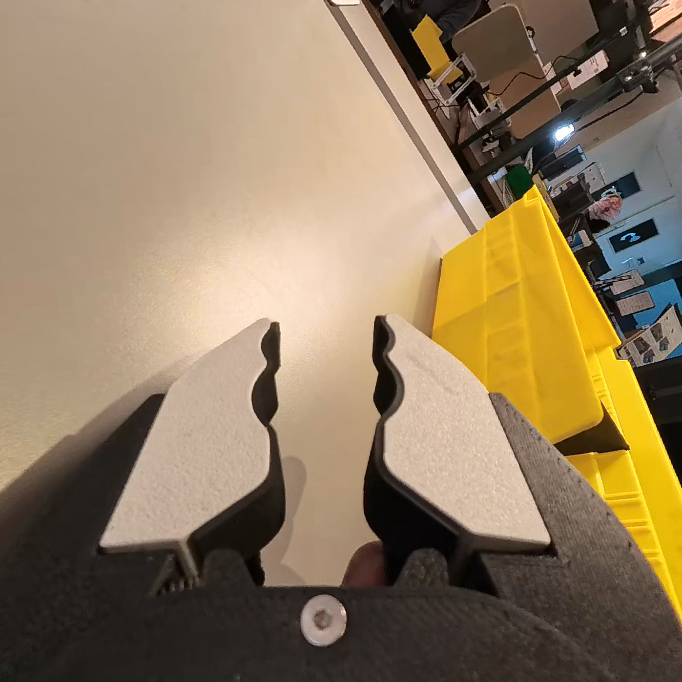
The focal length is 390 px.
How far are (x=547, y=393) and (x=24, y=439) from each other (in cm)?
20.4

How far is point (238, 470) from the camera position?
0.074m

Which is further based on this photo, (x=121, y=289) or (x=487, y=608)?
(x=121, y=289)

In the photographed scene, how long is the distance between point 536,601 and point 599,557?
1.4 centimetres

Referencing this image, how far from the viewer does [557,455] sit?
7.8cm

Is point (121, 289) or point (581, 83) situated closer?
point (121, 289)

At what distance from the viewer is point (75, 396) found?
113 mm

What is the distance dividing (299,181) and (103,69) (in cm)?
11.6

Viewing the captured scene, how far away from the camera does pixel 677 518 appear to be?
0.294 meters

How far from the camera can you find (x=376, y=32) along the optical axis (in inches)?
22.60

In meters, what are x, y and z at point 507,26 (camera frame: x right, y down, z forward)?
(0.612, -1.160, 1.498)

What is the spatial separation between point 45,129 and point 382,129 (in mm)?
362

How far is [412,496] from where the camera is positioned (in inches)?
2.71

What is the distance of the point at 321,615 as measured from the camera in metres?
0.051

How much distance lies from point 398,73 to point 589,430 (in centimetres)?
54.1

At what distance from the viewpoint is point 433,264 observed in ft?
1.295

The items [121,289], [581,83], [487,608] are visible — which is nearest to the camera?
[487,608]

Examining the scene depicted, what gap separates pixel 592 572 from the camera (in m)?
0.059

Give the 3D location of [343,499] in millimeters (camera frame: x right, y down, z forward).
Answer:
(1, 74, 180)

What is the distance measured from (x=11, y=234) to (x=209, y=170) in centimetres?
10.0

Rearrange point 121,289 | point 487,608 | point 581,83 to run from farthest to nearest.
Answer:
point 581,83
point 121,289
point 487,608

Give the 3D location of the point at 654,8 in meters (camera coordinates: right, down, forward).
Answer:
(3.665, -3.895, 4.803)
